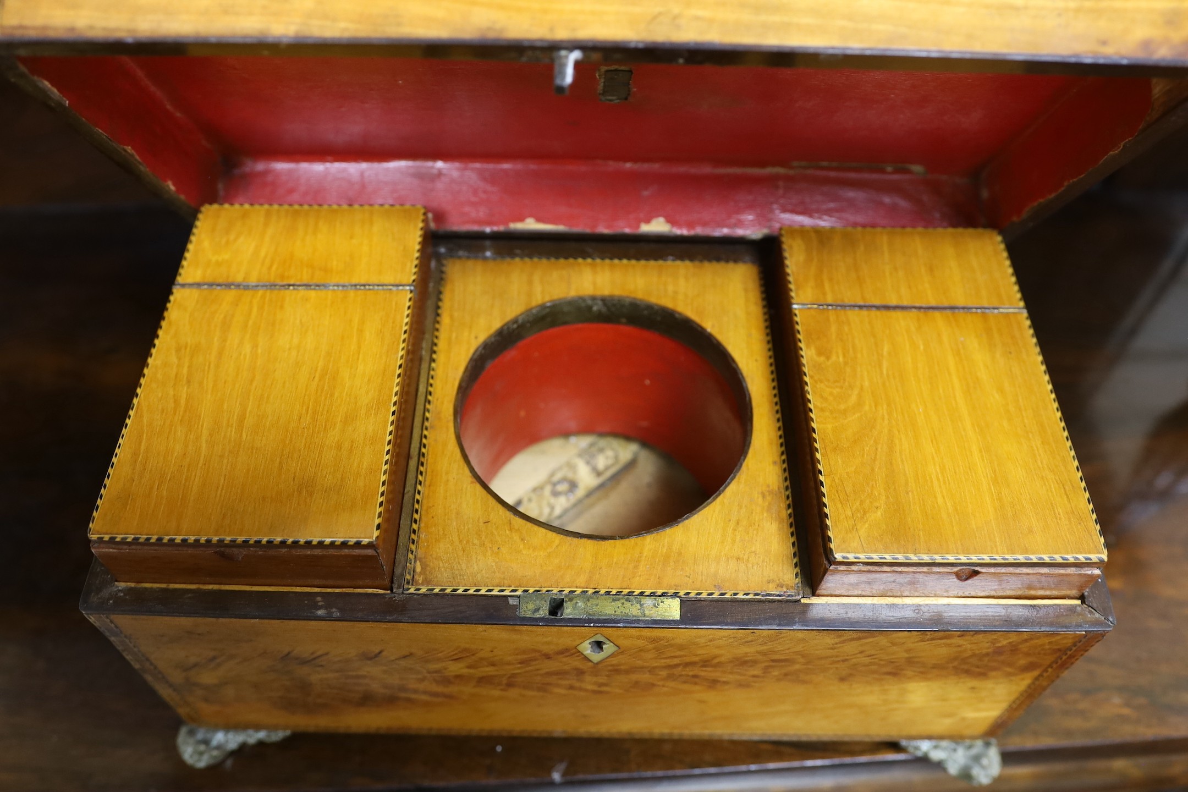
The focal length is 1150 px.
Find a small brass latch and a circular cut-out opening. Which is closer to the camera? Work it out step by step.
Small brass latch: at (598, 607), depth ≈ 34.6 cm
Circular cut-out opening: at (603, 416), depth ≈ 47.7 cm
Compare the depths: 34.6 < 47.7
Closer: small brass latch
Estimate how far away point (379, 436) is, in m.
0.348
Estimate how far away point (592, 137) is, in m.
0.407
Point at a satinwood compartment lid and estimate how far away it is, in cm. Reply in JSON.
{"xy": [272, 405], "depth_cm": 35.4}
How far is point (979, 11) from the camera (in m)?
0.315
